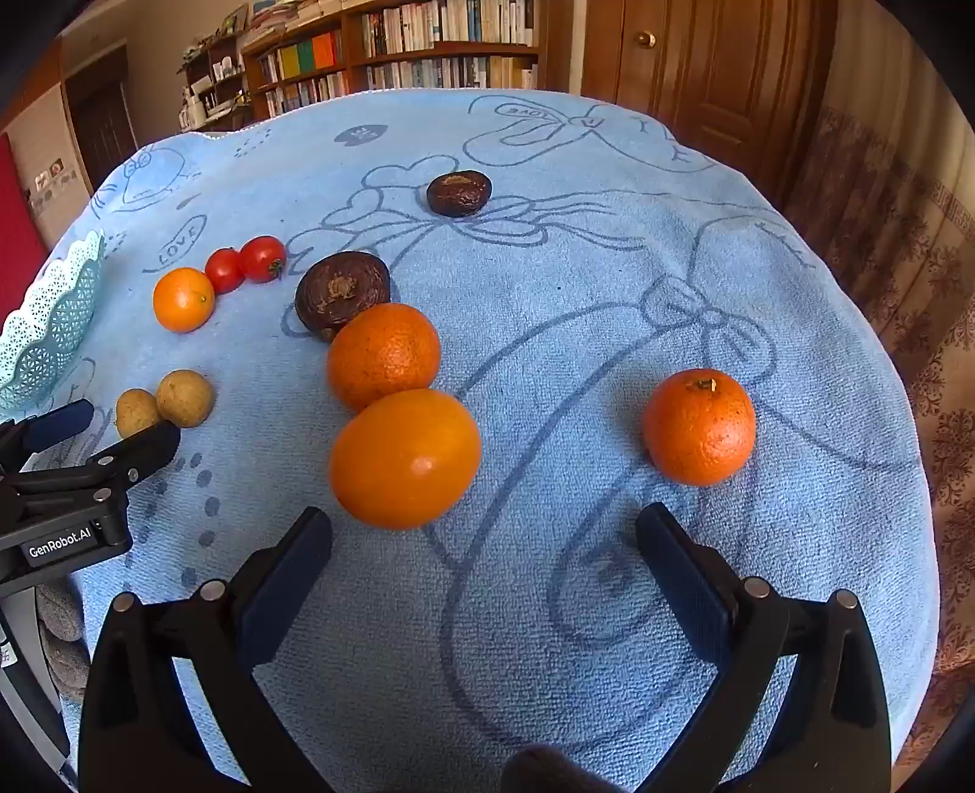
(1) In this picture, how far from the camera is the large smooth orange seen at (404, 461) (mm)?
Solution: 90mm
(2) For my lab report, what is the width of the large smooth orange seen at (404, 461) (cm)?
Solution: 4.2cm
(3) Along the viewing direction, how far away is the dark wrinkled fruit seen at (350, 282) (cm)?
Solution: 14.1cm
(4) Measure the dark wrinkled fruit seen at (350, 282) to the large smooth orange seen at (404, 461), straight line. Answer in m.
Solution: 0.088m
